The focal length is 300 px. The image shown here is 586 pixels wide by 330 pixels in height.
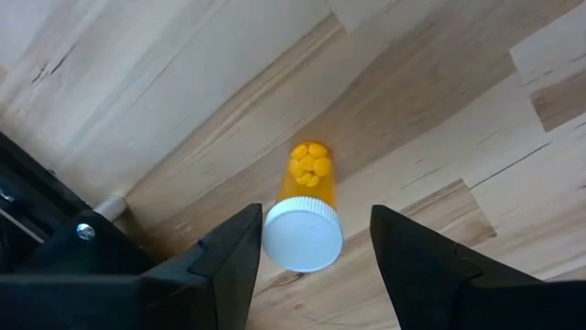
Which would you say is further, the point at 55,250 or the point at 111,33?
the point at 55,250

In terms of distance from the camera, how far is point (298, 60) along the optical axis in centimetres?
12.4

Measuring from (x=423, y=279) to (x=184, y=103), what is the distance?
0.386 feet

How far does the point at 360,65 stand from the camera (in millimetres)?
123

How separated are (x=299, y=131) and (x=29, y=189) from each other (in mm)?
139

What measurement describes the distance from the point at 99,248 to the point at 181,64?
0.331ft

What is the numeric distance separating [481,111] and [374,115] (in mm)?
45

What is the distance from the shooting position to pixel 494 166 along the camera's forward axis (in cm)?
13.7

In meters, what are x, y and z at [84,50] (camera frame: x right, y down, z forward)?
(-0.092, -0.051, 0.128)

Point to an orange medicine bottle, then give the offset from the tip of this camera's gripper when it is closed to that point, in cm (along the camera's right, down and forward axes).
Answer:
(309, 183), offset (-0.4, -1.3, 0.8)

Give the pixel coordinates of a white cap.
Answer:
[302,236]

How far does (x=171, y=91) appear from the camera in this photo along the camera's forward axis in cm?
13.3

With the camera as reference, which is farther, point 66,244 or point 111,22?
point 66,244

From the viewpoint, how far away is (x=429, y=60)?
120 millimetres

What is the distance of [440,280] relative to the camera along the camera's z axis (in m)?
0.07

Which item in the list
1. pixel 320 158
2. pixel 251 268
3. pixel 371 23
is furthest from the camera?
pixel 320 158

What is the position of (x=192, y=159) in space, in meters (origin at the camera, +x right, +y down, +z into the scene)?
(-0.051, -0.004, 0.147)

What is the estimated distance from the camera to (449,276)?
0.06 meters

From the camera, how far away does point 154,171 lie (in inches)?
5.99
